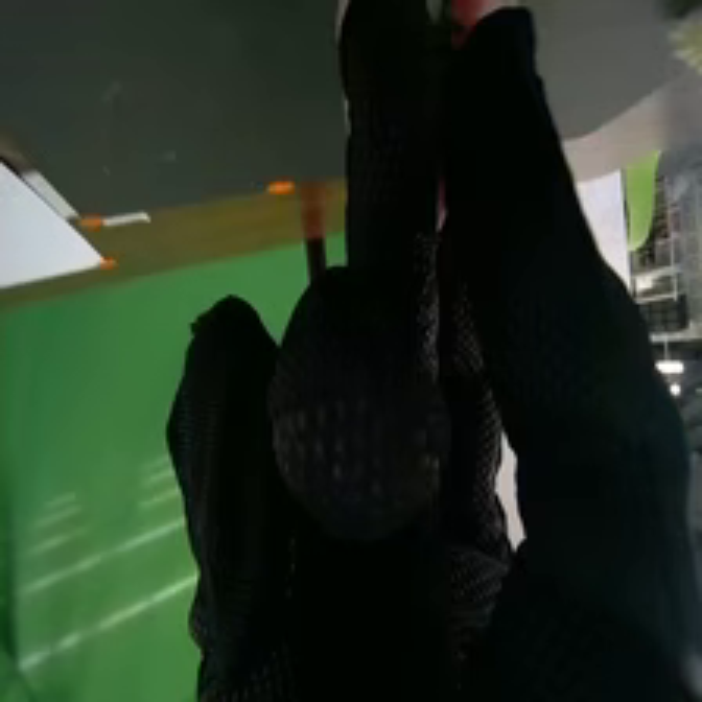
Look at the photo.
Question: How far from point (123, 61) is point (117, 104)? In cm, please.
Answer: 2.0 cm

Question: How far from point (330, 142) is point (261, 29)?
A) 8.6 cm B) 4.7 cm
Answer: A

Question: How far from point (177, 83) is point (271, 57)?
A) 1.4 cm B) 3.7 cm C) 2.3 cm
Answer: B

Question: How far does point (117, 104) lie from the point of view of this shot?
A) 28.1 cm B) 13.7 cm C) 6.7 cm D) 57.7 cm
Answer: B

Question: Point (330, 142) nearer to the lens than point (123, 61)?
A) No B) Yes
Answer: A

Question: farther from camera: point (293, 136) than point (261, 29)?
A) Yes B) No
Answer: A

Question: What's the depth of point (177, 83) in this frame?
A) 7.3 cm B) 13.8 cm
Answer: B

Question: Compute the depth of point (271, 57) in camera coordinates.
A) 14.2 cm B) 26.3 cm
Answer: A

